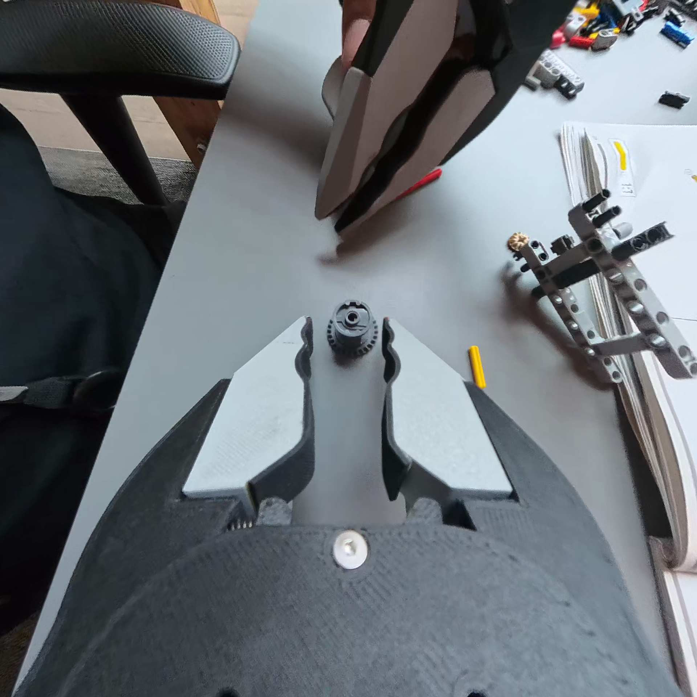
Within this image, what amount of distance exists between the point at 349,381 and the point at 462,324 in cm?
7.3

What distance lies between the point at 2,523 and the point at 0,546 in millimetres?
16

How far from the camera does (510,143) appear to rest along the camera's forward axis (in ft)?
0.662

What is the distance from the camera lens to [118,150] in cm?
34.7

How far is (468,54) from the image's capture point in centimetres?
13.8

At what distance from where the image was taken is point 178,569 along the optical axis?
4.7 cm

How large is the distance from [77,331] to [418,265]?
0.681 ft

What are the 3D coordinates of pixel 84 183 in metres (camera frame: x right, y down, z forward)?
(-0.974, -0.610, 1.079)

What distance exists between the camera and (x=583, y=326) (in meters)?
0.154

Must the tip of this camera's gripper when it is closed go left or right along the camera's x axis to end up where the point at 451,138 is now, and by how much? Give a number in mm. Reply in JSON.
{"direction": "right", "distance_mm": 54}

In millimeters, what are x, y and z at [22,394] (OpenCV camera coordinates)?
(-162, 23, 145)

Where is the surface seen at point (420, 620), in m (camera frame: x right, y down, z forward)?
(0.010, 0.039, 0.042)

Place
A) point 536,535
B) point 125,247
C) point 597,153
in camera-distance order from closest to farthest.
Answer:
point 536,535
point 597,153
point 125,247

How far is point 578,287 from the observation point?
173 mm

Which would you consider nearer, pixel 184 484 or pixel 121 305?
pixel 184 484

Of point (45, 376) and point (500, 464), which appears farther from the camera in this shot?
point (45, 376)

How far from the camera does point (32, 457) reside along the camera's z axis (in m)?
0.159

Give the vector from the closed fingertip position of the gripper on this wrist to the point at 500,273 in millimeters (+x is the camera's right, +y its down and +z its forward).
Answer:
(92, -31, 24)

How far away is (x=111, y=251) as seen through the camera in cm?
21.1

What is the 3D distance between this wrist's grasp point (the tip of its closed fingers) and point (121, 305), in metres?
0.165

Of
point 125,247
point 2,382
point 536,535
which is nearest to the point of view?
point 536,535

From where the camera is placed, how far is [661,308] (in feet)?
0.402

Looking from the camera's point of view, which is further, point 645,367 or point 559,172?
point 559,172

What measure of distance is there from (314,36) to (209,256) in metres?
0.207

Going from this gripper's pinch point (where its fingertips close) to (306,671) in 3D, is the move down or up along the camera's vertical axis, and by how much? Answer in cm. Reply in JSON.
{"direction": "down", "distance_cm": 5.6}

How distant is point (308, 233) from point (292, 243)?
0.012 m

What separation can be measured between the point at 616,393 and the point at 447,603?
171 millimetres
